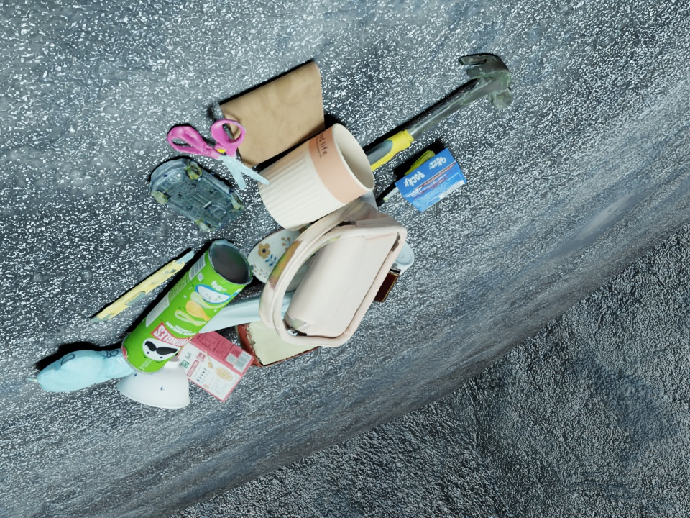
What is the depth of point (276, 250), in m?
0.914
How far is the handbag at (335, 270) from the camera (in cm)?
81.4
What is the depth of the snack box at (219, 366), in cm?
109.1
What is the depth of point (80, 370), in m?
0.918
